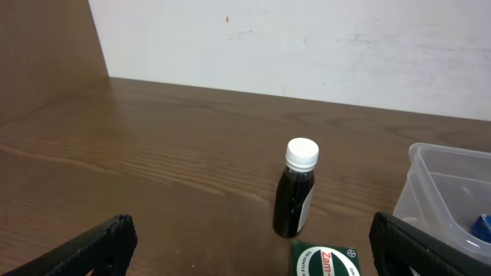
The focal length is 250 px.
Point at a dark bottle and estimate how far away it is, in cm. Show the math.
Pixel: (295, 185)
Opposite edges: (278, 184), (313, 191)
Size in pixels = sqrt((313 - 278)^2 + (191 - 184)^2) = 36 px
Physical size ≈ 3.6 cm
Distance = focal length * physical size / size in pixels = 250 * 3.6 / 36 = 25.0 cm
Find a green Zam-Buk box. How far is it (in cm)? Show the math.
Pixel: (319, 261)
Opposite edges: (292, 258), (357, 258)
Size in pixels = 357 - 292 = 65 px
Physical size ≈ 6.2 cm
Distance = focal length * physical size / size in pixels = 250 * 6.2 / 65 = 23.8 cm
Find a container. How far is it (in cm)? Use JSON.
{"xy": [443, 180], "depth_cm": 26.6}
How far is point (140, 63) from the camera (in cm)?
66.5
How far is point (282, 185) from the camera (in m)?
0.253
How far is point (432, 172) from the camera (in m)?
0.265
